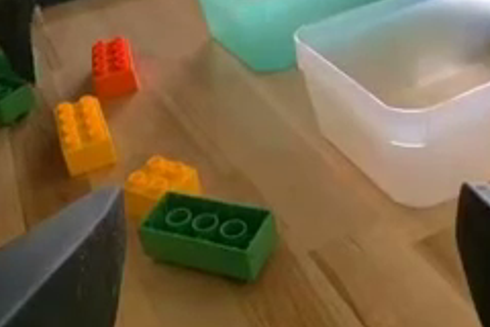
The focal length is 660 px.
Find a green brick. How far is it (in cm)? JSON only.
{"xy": [219, 246], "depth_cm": 32.0}
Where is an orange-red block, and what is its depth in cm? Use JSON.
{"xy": [115, 78], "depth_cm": 51.7}
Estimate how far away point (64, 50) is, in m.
0.619
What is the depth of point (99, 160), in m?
0.434
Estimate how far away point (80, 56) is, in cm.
59.9
